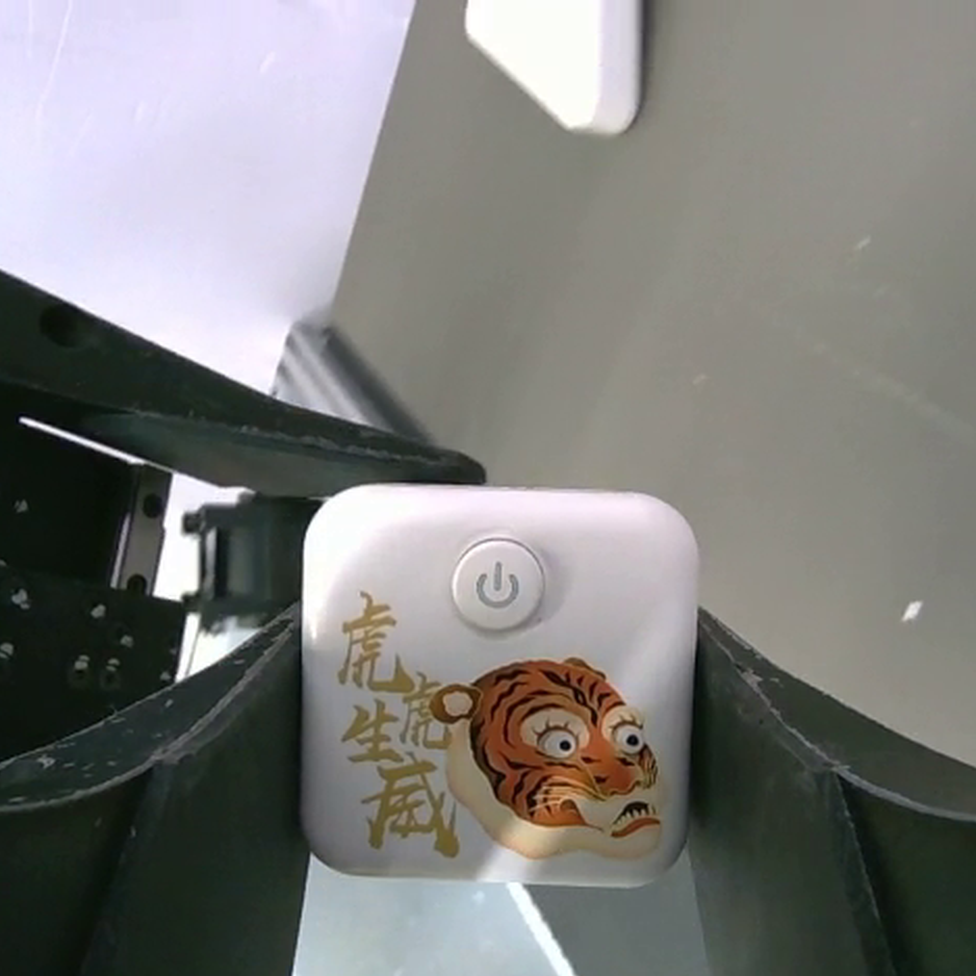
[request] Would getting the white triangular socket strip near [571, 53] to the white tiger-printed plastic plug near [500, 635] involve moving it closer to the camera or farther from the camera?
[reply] Closer.
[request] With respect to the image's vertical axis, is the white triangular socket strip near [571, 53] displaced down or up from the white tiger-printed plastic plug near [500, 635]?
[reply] Up.
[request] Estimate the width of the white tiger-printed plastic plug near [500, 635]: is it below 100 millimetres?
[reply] Yes.
